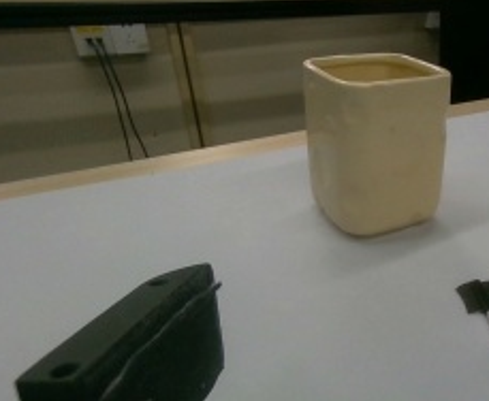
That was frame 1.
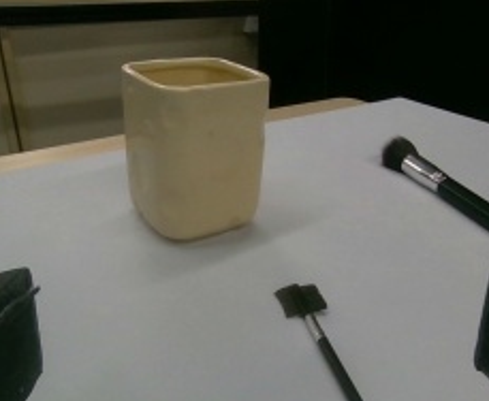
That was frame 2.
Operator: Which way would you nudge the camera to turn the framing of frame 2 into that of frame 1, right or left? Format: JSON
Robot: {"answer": "left"}
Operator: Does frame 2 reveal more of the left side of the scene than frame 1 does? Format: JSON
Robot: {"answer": "no"}
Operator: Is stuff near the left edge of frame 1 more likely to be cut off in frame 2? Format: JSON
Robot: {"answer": "yes"}
